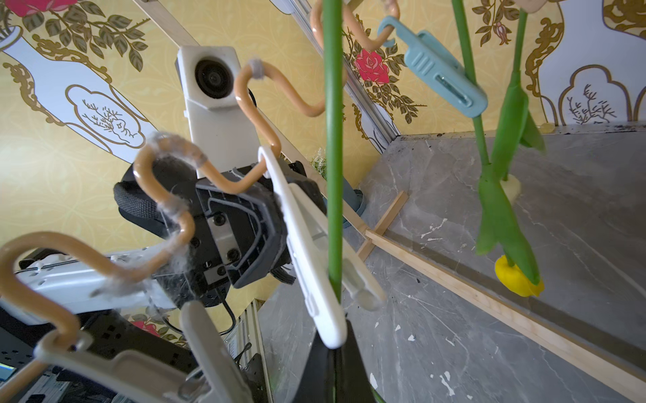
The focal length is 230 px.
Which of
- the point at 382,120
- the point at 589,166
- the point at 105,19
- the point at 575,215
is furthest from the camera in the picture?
the point at 382,120

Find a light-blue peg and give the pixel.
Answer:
(443, 81)

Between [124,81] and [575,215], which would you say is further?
[124,81]

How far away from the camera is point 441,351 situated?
32.3cm

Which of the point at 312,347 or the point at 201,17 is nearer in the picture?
the point at 312,347

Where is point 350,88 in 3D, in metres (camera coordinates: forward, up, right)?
(0.753, 0.354, 0.067)

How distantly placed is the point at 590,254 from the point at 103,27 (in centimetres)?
96.1

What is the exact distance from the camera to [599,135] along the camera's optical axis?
0.361m

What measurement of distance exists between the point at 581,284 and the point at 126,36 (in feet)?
3.054

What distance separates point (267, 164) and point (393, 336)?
385 mm

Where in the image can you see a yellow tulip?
[517, 279]

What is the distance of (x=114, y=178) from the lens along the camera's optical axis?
56.7 centimetres

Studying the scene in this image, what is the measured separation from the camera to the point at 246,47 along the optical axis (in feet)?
2.060

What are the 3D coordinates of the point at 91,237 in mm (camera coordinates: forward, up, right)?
(573, -82, -605)

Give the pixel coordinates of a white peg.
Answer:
(314, 265)

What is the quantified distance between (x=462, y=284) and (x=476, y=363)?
90 mm

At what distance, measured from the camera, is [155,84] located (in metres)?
0.565

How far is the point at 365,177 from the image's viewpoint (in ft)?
2.535

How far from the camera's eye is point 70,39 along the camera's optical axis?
0.491m

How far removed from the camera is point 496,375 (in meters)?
0.271
